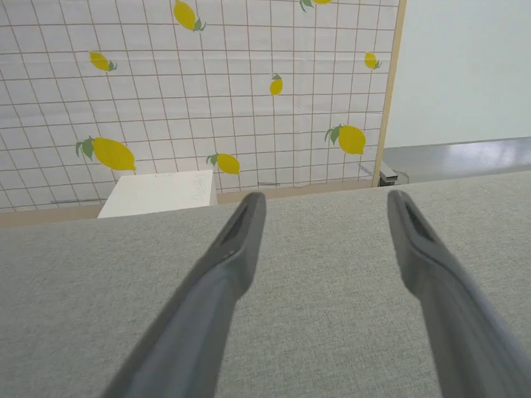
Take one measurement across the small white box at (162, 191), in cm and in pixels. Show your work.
Real span ≈ 23.2 cm
Edge pixels: (109, 197), (213, 186)
Span in pixels = √((213 − 109)² + (197 − 186)²) = 105 px
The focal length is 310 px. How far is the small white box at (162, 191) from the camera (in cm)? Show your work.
Depth = focal length × real span ÷ span in pixels = 310 × 23.2 ÷ 105 = 68.5 cm
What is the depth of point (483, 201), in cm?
34.8
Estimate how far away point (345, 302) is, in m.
0.220
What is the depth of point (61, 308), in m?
0.212
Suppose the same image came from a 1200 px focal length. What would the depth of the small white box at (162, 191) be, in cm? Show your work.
Depth = focal length × real span ÷ span in pixels = 1200 × 23.2 ÷ 105 = 265.1 cm
